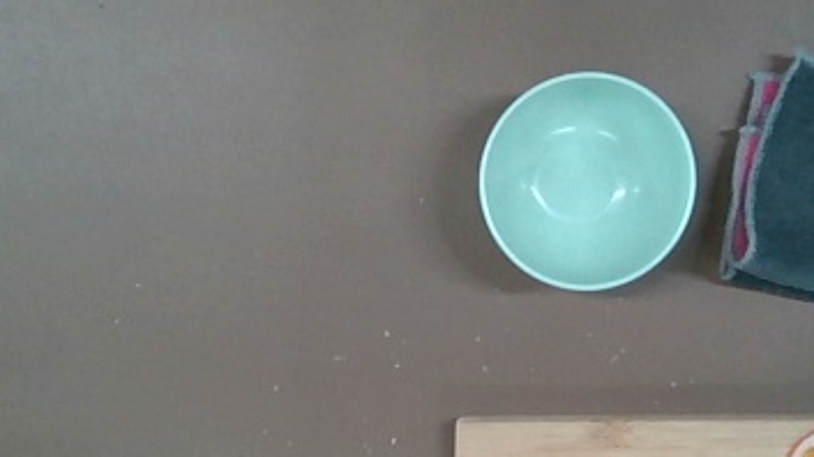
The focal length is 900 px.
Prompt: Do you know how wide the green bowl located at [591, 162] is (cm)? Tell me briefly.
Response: The green bowl located at [591, 162] is approximately 11.9 cm in width.

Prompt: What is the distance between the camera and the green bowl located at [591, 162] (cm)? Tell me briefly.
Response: The green bowl located at [591, 162] is at a depth of 53.2 cm.

